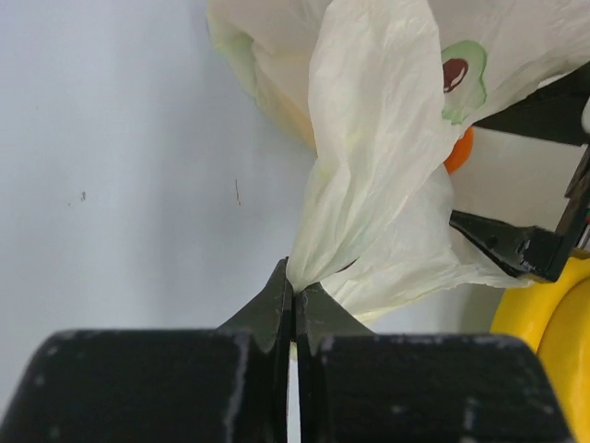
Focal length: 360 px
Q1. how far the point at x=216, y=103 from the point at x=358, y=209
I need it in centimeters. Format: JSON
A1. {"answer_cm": 26.0}

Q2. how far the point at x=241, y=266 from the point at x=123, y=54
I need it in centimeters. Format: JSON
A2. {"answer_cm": 23.2}

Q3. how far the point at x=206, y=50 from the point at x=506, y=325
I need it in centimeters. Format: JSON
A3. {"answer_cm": 36.7}

